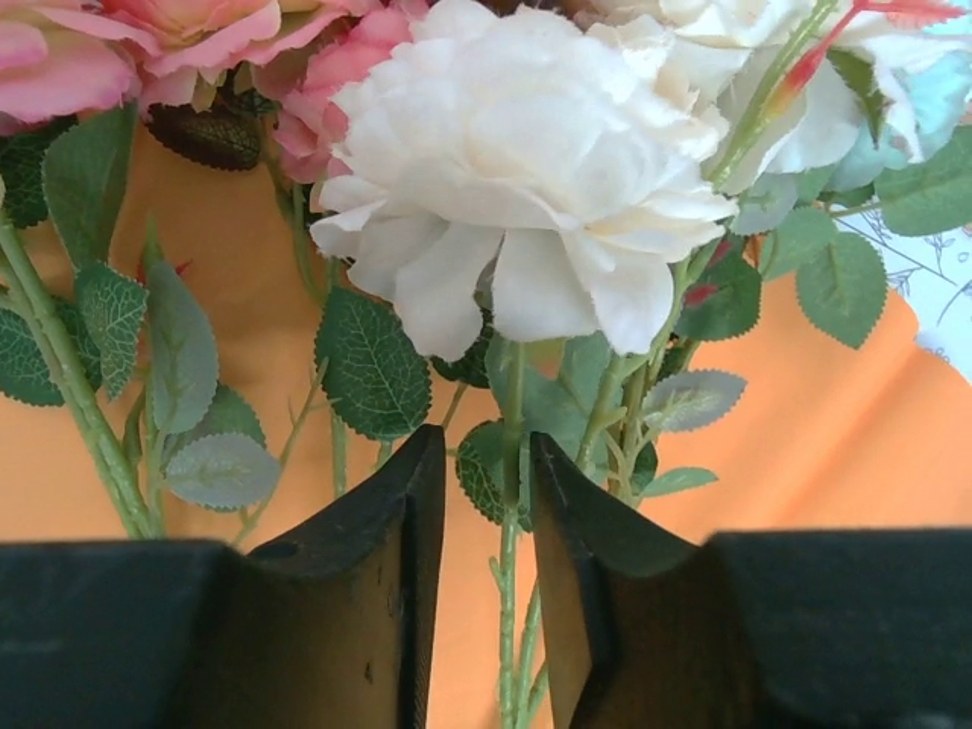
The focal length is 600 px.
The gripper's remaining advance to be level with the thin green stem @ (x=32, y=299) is 1.4 centimeters.
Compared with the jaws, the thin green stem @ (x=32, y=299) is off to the left.
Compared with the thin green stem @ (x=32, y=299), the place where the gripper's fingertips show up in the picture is lower.
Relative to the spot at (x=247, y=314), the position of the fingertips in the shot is lower.
